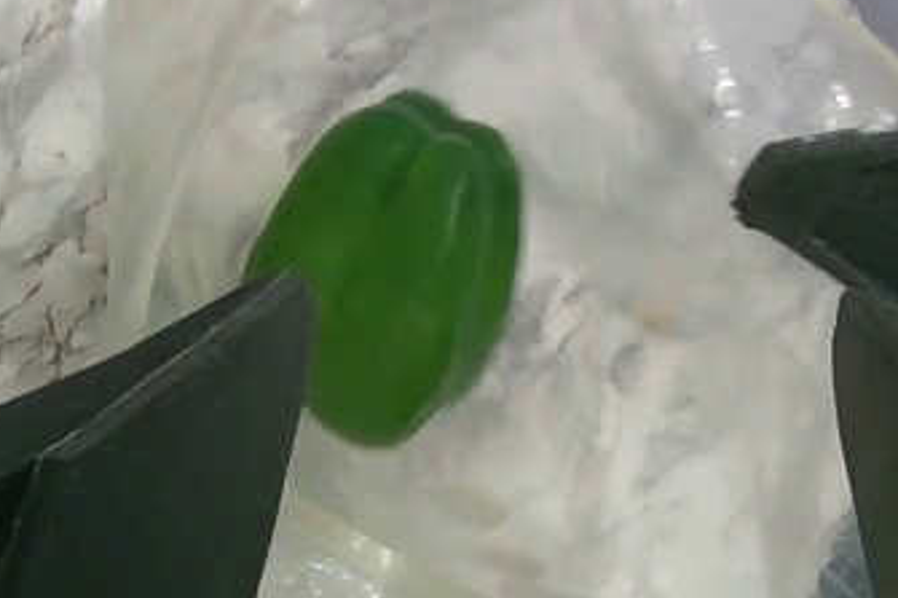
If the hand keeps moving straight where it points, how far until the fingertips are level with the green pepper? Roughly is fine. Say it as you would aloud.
seven centimetres
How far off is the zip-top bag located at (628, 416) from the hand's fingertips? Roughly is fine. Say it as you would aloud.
thirty-three centimetres
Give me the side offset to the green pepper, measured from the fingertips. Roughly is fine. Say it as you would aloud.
left by five centimetres
